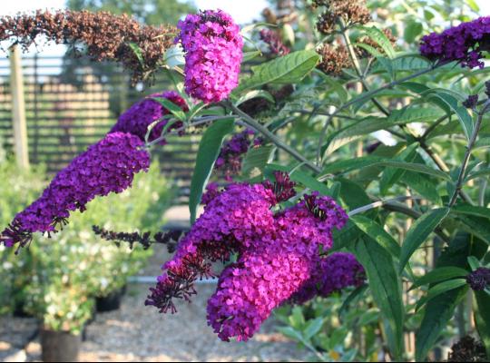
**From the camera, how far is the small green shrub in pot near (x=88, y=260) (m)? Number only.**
4.97

